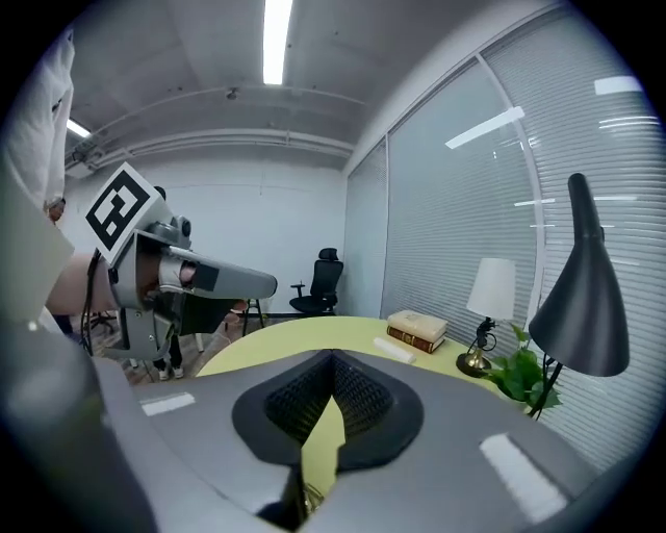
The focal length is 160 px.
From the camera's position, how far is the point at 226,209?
212.9 cm

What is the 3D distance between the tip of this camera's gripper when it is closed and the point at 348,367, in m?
0.03

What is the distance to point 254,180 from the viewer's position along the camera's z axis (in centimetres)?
220.5

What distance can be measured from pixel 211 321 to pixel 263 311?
8.477 ft

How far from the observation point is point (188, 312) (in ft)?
0.40

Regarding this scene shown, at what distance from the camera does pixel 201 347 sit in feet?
4.32

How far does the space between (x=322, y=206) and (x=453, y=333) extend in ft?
7.99

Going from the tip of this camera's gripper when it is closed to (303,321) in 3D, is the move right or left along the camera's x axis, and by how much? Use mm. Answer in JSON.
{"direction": "left", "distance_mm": 151}

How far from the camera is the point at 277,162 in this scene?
7.448 ft

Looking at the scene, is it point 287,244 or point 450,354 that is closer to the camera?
point 450,354

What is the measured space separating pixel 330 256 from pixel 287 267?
717mm

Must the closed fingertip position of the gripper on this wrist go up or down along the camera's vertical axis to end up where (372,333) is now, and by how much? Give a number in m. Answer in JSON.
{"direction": "down", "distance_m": 0.254}

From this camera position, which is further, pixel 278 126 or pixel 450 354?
pixel 278 126

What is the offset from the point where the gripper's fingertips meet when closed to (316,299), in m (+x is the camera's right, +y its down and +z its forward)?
(-0.228, 0.401, 2.179)

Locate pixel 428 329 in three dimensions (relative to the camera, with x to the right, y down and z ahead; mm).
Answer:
(373, 238, 536)

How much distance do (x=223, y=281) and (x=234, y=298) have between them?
1.9cm

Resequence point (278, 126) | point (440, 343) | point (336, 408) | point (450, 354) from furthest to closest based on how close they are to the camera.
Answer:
point (278, 126) > point (440, 343) > point (450, 354) > point (336, 408)

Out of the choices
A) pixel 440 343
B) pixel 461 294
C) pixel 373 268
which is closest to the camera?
pixel 440 343

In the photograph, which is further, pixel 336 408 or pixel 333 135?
pixel 333 135

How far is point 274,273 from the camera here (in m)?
2.42

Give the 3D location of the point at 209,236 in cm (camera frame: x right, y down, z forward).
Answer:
(-194.9, -50.5, 208.8)

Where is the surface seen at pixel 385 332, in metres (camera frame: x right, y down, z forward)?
(0.256, 0.310, 0.709)

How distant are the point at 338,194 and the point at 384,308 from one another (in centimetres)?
207.5

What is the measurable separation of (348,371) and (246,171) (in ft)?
9.89

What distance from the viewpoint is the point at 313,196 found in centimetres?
246.6

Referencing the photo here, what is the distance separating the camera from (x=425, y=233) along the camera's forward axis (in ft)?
3.14

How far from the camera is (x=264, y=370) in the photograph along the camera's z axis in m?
0.07
